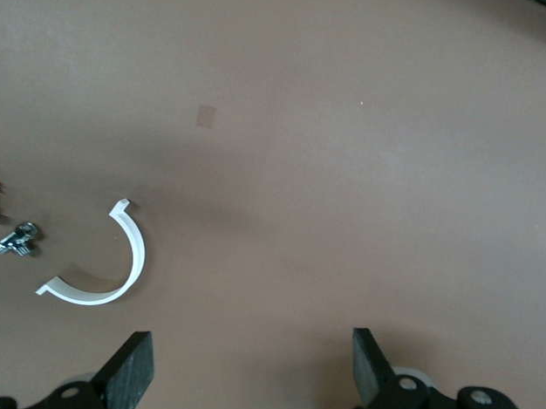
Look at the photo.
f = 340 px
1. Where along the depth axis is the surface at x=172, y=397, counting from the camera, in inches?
approximately 21.9 in
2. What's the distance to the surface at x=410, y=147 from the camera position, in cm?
approximately 47.7 cm
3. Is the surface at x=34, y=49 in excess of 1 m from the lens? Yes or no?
no
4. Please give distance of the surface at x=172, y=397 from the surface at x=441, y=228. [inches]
approximately 20.1 in
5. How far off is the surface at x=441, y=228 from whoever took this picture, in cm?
approximately 49.9 cm
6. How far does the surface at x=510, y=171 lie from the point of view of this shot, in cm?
approximately 48.2 cm
